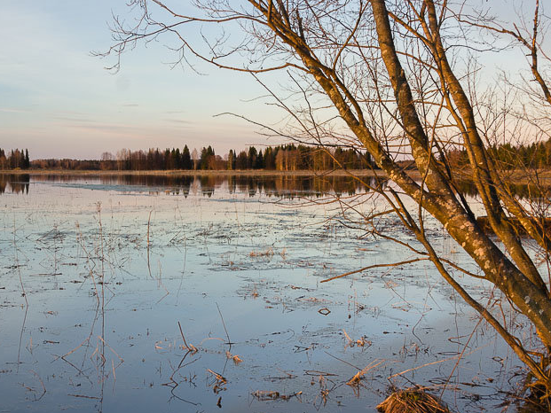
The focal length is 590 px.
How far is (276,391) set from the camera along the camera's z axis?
5.15 meters

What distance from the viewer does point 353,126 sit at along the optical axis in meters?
4.24

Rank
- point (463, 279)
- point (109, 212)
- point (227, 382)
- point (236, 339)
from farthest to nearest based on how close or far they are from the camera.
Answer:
point (109, 212)
point (463, 279)
point (236, 339)
point (227, 382)

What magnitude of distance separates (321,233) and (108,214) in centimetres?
724

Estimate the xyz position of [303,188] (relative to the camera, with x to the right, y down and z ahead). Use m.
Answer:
(1.55, -1.04, 36.03)

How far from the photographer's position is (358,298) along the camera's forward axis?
8.96 m

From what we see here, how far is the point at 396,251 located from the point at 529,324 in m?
5.73

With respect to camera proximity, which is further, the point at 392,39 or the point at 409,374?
the point at 409,374

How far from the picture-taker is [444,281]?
1062 cm

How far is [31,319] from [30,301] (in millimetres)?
902

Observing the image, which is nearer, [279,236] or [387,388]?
[387,388]

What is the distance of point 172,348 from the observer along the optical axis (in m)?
6.14

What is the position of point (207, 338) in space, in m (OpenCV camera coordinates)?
(-0.76, 1.47, 6.50)

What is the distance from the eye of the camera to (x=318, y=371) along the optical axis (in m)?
5.71

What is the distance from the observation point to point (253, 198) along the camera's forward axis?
1048 inches

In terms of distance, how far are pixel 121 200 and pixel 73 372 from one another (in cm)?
2025

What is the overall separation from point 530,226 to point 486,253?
27.7 inches

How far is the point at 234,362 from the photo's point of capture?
583 centimetres

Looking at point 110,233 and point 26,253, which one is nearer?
point 26,253

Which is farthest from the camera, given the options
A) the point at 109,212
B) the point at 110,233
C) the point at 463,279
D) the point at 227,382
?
the point at 109,212

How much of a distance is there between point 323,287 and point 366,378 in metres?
3.83

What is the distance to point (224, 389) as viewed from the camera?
514cm

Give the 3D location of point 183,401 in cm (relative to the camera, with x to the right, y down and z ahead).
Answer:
(-77, 163, 485)
